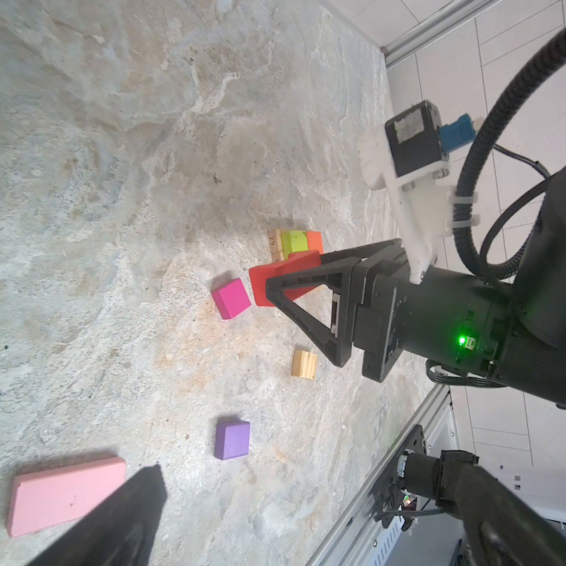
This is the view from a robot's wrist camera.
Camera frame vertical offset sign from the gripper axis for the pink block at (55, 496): Down
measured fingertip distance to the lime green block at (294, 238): 12.0 in
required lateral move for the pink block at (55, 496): Left
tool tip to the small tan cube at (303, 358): 11.8 in
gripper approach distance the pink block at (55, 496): 2.7 in
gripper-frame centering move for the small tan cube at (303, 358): Left 0.2 in, down 5.8 in
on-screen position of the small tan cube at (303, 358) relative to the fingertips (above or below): Above
